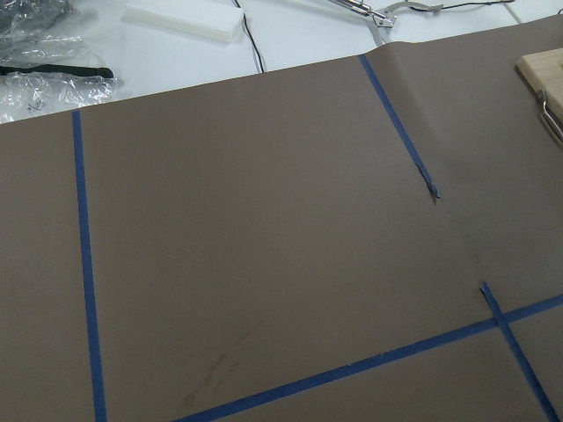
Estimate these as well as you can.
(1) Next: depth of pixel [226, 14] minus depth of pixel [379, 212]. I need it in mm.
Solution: 280 millimetres.
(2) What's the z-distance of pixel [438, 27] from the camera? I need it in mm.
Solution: 776 millimetres.
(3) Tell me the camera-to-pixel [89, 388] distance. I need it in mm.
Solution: 384 millimetres.
